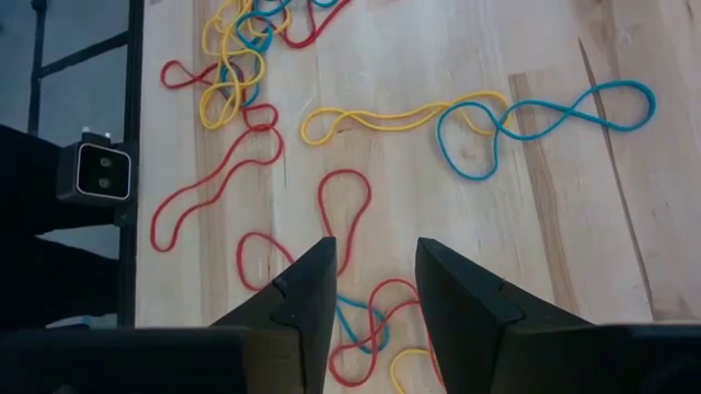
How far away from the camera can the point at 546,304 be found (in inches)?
2.63

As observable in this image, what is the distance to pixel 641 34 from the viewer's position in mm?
209

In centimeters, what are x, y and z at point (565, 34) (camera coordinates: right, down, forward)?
(13.7, -10.2, 22.3)

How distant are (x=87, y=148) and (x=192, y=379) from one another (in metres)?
0.322

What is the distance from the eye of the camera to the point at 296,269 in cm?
8.2

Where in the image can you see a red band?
(345,213)

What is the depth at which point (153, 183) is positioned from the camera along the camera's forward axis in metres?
0.318

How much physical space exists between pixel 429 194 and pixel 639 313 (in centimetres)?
12.8

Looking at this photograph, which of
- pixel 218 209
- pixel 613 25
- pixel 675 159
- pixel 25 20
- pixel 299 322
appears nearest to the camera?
pixel 299 322

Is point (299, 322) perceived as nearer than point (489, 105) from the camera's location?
Yes

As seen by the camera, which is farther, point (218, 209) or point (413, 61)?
point (218, 209)

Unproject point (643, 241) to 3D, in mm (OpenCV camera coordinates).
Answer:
(161, 25, 192)

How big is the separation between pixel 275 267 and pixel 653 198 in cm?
23.8

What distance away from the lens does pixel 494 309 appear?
65 millimetres

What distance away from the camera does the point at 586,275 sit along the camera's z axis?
19.8cm

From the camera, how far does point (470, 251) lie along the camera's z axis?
0.725 feet

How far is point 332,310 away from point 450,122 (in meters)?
0.180

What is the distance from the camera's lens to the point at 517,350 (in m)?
0.056
